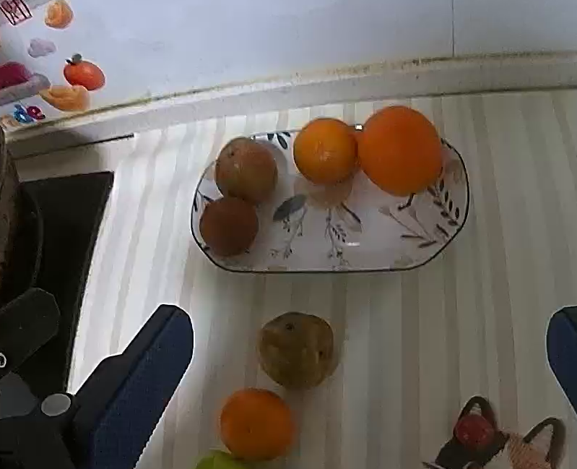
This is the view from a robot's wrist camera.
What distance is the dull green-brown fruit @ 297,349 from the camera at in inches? 13.4
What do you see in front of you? I see a striped surface with several round fruits, some on a white oval dish with a leafy pattern and others lying below it, with dark gripper parts at the edges.
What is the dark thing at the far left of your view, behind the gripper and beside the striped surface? A black, flat-looking panel
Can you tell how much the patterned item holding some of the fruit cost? No, I can't tell its price from the photo.
